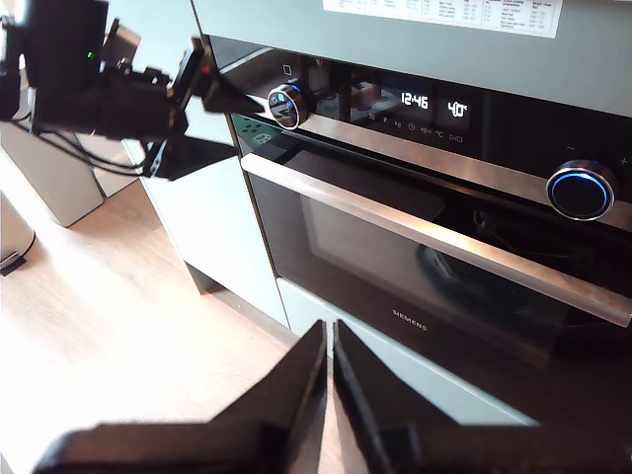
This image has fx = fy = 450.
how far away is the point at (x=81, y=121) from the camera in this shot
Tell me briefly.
Estimated at 39.2 centimeters.
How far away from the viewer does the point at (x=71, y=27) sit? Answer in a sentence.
I'd say 35.0 centimeters.
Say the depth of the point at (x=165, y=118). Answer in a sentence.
It's about 43.5 centimeters away.
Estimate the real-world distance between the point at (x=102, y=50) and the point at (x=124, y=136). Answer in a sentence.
That's roughly 7.5 centimeters.
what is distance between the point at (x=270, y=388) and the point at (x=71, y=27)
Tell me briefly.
Close to 37.3 centimeters.
